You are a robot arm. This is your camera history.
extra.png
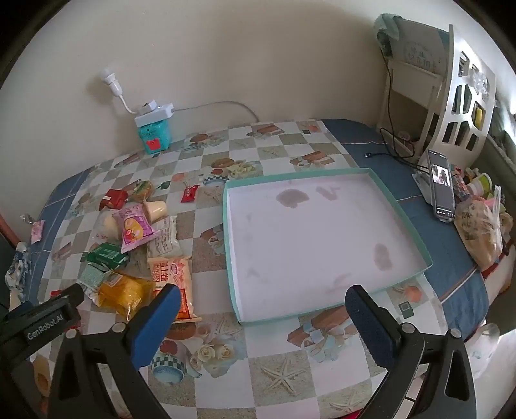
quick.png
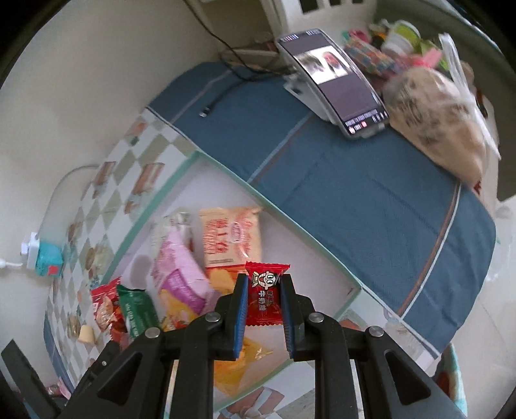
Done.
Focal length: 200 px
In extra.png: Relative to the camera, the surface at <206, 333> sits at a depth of 8.2 inches.
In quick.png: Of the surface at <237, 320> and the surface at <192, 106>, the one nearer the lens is the surface at <237, 320>.
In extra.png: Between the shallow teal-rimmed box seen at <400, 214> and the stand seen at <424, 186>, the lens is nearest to the shallow teal-rimmed box.
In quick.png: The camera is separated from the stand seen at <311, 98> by 8.8 inches.
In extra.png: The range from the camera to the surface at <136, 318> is 2.6 inches.
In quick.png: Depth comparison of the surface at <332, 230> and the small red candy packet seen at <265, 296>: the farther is the surface at <332, 230>.
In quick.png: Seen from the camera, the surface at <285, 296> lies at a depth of 3.6 inches.
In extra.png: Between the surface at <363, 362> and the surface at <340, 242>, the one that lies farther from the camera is the surface at <340, 242>.
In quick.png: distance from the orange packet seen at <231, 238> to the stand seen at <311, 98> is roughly 8.4 inches
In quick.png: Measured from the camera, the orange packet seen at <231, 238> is 6.6 inches away.
